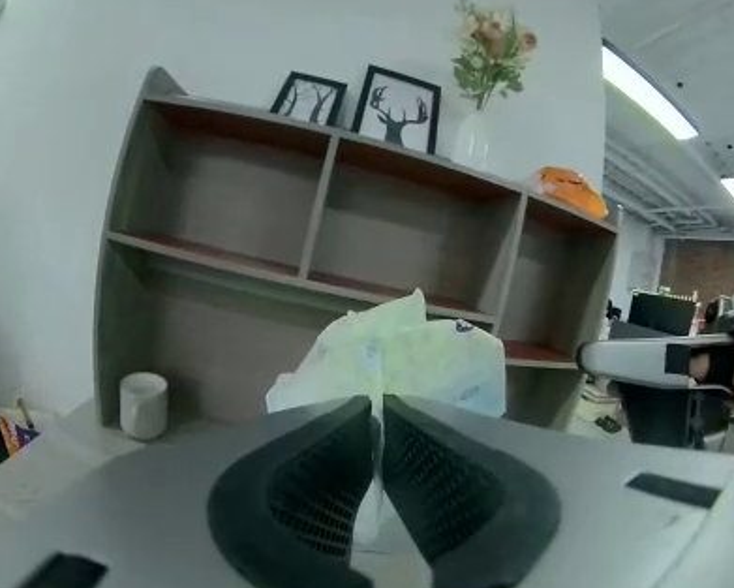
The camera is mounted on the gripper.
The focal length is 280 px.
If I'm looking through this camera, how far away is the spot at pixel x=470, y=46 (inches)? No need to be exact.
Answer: 13 in
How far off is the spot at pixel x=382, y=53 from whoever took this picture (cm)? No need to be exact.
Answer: 45 cm
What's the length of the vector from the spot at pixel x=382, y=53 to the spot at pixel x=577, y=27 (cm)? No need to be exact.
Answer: 66 cm
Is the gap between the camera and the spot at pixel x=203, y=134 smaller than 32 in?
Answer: yes
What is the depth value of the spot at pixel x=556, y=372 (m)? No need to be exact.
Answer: 0.57 m
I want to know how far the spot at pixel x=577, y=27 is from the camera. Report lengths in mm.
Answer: 487 mm
